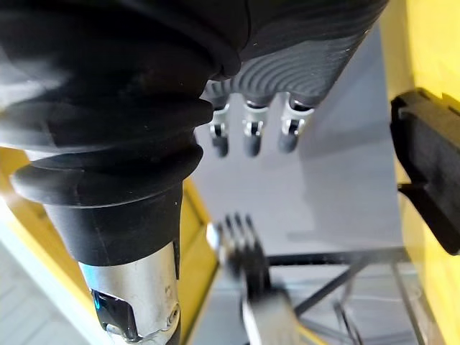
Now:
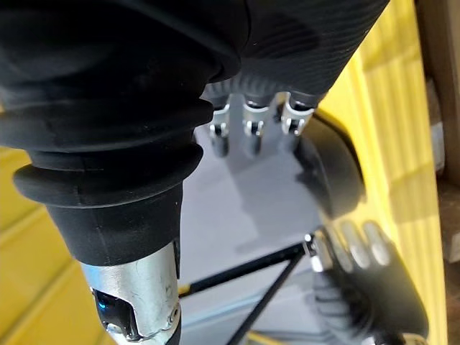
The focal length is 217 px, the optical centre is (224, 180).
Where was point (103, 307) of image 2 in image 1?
on the gripper
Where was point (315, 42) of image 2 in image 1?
on the gripper
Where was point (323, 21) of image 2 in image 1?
on the gripper
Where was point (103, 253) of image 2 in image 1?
on the gripper
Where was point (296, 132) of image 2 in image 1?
on the gripper
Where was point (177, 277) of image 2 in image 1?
on the gripper
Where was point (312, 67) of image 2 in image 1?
on the gripper
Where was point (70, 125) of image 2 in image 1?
on the gripper
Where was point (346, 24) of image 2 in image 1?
on the gripper
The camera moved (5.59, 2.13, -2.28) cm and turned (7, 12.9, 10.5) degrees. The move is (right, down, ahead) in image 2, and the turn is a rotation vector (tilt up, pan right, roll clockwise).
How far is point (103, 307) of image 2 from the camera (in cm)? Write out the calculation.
Match in image 1: it moves with the camera, so can't triangulate
Depth ≈ 8.5 cm
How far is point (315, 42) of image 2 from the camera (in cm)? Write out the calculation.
Match in image 1: it moves with the camera, so can't triangulate
Depth ≈ 7.3 cm
